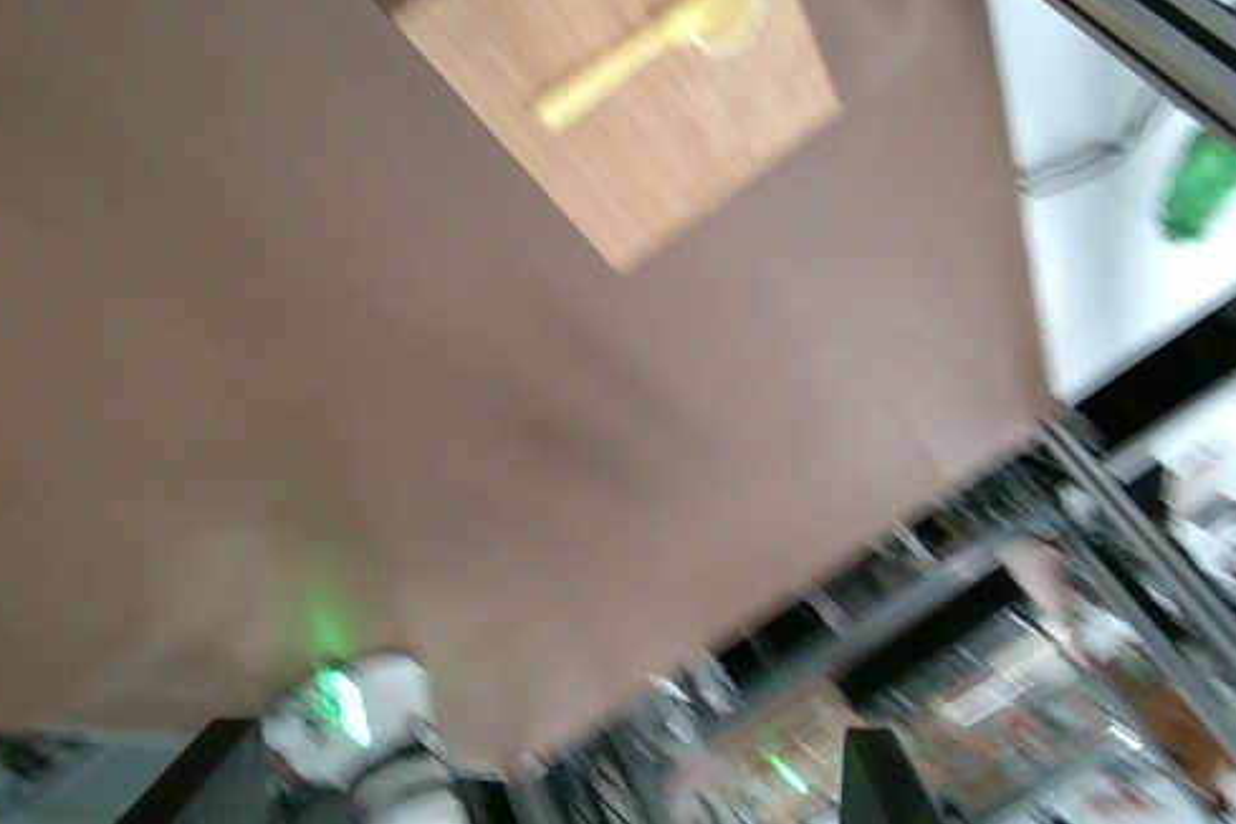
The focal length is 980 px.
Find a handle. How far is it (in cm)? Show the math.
Location: (572, 97)
Opposite edges: (542, 121), (663, 25)
Span in the image = sqrt((663 - 542)^2 + (121 - 25)^2) = 154 px
Real span ≈ 10.8 cm
Depth = focal length * real span / span in the image = 980 * 10.8 / 154 = 68.7 cm
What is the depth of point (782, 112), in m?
0.820
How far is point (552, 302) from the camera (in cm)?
89.5
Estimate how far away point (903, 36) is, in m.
0.832
